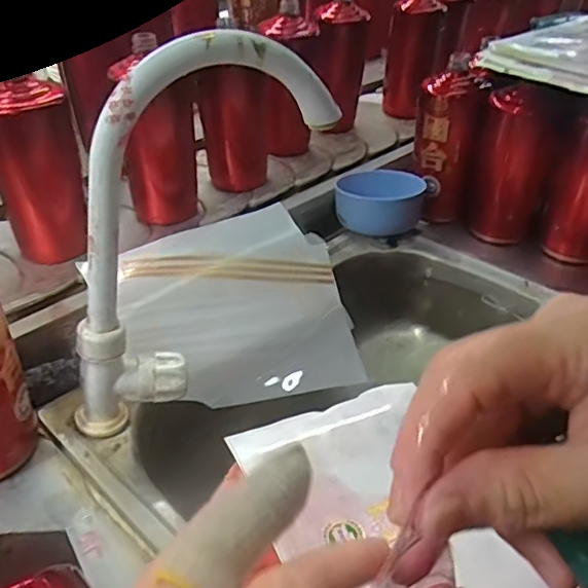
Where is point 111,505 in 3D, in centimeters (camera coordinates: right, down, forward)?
(-13.1, 15.2, 41.4)

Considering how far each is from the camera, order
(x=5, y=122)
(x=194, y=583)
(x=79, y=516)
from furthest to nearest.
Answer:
(x=5, y=122), (x=79, y=516), (x=194, y=583)

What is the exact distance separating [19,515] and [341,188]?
0.47 meters

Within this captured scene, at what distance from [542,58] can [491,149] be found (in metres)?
0.10

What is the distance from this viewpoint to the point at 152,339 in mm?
541

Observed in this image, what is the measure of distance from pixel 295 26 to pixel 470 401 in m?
0.67

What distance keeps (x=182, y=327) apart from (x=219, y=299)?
5.0 centimetres

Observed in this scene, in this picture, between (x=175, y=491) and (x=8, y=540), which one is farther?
(x=175, y=491)

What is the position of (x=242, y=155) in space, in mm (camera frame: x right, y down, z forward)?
(-64, -170, 708)

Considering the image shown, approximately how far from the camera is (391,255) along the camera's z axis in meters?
0.68

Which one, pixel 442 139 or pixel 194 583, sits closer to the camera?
pixel 194 583

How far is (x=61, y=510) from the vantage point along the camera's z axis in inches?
16.16

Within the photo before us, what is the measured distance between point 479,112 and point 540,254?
0.18 metres

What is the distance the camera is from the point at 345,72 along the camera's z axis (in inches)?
31.97

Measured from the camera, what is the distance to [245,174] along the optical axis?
0.72 metres

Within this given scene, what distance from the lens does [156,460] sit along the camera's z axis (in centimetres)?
59.3

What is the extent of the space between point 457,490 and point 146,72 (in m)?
0.29

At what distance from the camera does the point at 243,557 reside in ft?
0.54

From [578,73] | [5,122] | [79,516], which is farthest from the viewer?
[578,73]

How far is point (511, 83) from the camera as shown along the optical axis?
60.2cm

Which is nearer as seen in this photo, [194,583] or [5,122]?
[194,583]

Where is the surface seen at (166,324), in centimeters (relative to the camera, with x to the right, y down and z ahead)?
(-12.3, 2.9, 55.2)

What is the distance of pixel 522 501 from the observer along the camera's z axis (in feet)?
0.50
